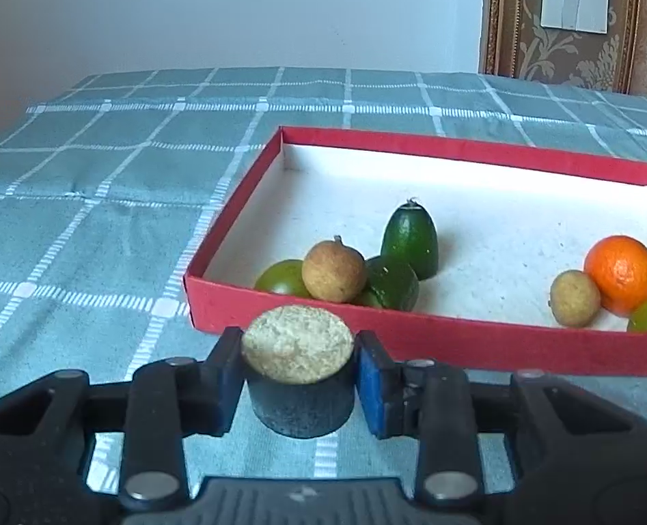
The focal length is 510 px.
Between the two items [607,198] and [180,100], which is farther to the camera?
[180,100]

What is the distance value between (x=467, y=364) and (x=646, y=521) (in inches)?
6.78

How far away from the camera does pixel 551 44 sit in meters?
0.834

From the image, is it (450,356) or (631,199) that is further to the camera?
(631,199)

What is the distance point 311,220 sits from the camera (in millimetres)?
320

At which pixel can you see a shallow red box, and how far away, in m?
(481, 347), 0.208 m

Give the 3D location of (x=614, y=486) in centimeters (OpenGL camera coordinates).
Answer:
(4.0, -3.2, -5.7)

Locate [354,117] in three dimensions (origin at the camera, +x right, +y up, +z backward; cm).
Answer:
(3.2, 14.4, -49.0)

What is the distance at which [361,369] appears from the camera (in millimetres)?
130

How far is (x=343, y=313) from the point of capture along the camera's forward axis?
0.682 feet

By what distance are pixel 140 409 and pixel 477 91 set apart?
0.589 meters

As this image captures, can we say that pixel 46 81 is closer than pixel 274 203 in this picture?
No

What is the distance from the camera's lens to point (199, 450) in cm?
18.5

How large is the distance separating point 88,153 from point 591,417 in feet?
1.440

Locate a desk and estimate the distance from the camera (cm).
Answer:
(44,220), 31.7 cm

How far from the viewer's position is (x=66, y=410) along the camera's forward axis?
79 mm

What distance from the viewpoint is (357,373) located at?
5.33 inches

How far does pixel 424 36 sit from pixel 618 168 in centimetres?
60.0

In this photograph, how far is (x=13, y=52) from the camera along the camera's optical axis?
0.712 meters
